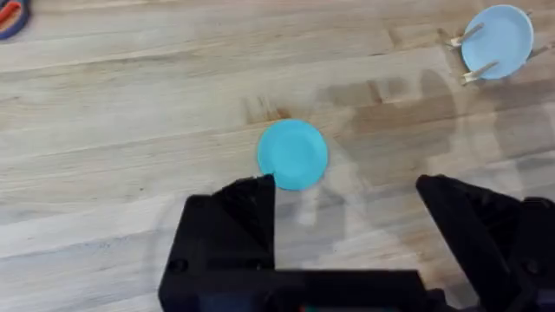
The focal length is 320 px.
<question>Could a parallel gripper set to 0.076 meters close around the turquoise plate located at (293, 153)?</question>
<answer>no</answer>
